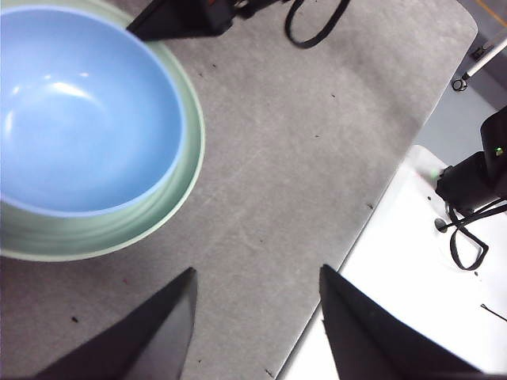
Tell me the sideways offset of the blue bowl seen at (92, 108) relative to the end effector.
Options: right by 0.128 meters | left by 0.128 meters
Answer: left by 0.128 meters
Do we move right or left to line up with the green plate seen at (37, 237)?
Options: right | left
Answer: left
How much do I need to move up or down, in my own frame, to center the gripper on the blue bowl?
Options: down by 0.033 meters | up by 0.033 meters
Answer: up by 0.033 meters
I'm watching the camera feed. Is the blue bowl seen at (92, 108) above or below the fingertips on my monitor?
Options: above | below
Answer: above
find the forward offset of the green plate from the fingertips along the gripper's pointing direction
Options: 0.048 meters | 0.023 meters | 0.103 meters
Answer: 0.103 meters
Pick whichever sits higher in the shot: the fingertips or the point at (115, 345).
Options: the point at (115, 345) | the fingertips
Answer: the fingertips
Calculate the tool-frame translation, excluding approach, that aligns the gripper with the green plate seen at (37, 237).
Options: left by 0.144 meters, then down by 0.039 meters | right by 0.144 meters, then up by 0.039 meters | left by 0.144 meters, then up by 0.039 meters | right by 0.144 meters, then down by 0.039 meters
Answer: left by 0.144 meters, then down by 0.039 meters
